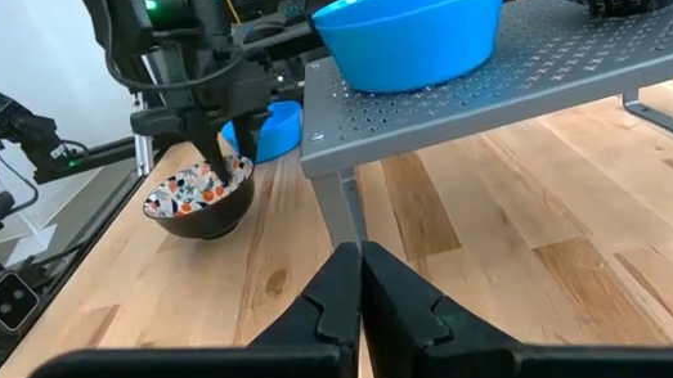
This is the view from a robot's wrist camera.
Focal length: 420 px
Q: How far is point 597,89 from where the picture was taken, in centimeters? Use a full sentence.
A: In camera coordinates, point 597,89 has a depth of 20.6cm.
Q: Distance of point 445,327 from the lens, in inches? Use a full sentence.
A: From the lens, point 445,327 is about 2.5in away.
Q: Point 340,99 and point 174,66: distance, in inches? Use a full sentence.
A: The real-world distance between point 340,99 and point 174,66 is approximately 7.5in.
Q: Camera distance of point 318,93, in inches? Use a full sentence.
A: Looking through the camera, point 318,93 is about 12.1in away.
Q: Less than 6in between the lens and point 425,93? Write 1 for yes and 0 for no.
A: 0
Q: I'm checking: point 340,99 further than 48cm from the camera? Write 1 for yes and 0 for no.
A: 0
